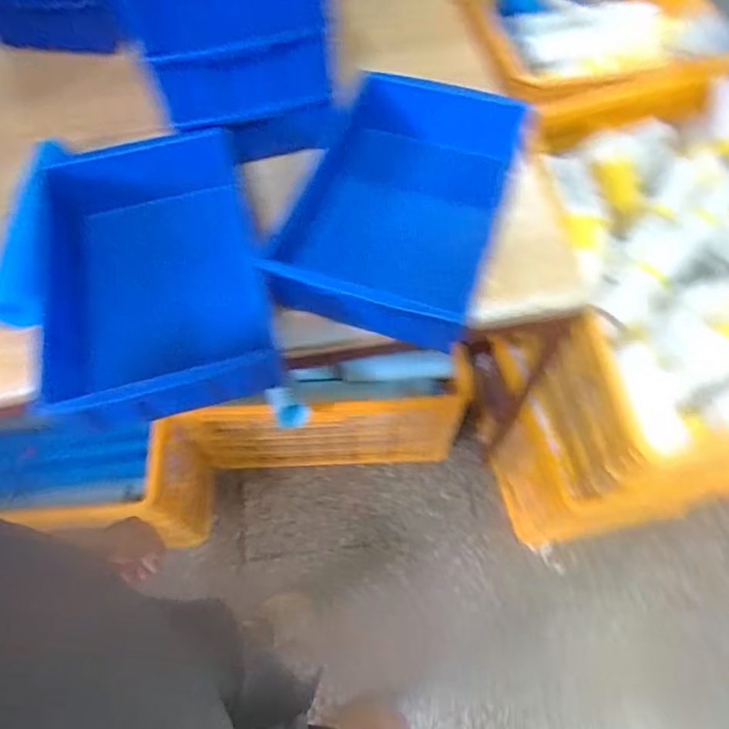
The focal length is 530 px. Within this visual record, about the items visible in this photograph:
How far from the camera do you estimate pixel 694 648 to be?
1.197m

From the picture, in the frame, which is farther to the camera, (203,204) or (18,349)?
(203,204)

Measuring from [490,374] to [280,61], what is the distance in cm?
77.6

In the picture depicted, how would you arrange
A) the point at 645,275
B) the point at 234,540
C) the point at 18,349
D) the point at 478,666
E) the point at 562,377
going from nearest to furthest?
the point at 18,349, the point at 645,275, the point at 562,377, the point at 478,666, the point at 234,540

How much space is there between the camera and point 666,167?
3.120 feet

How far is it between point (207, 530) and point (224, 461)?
17.1 centimetres

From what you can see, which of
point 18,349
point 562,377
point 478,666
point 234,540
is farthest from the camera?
point 234,540

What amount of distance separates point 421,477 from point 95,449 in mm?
819

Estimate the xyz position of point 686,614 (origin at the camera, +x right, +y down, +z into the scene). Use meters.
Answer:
(0.746, 0.579, 1.237)

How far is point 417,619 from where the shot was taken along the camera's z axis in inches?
49.57

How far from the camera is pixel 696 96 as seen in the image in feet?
3.064

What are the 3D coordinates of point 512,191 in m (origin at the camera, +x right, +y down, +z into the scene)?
(0.229, -0.269, 0.829)

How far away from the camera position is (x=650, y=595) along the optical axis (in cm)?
130.2

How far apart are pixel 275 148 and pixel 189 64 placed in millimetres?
173

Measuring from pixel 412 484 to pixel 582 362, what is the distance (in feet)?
2.250

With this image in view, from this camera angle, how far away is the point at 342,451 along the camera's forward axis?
4.417 ft

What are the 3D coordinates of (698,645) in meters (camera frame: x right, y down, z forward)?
(0.751, 0.632, 1.201)

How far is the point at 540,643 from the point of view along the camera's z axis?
3.947 feet

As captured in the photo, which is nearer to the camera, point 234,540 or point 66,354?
point 66,354

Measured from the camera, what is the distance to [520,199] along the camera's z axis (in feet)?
2.733

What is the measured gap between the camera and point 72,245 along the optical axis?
2.640 feet

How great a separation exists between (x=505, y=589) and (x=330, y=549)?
0.430 m

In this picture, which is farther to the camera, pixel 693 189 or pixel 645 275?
pixel 693 189
